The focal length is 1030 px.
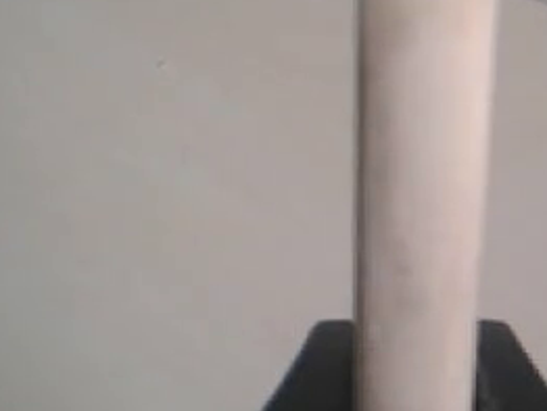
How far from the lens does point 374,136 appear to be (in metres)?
0.08

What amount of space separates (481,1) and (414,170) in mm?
14

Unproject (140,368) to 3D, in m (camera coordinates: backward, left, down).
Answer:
(-0.354, 0.043, 0.053)

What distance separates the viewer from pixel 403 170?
0.256 feet

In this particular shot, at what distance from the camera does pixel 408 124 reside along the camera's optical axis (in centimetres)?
7.7

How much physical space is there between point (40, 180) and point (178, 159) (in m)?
0.05

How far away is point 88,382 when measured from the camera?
35.3 cm

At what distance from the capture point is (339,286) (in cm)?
36.8

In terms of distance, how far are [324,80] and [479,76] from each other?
1.186 ft

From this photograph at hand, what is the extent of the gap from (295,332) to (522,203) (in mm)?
101

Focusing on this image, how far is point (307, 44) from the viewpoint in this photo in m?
0.45

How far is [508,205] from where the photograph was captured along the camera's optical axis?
1.262 feet

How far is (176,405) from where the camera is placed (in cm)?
34.4

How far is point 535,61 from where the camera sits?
0.43 metres

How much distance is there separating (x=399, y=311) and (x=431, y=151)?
1.4 cm

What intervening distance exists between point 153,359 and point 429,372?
0.916ft

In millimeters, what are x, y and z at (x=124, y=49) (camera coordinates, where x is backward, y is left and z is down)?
(-455, 64, -68)

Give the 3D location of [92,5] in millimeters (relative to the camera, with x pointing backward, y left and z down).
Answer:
(-476, 81, -91)
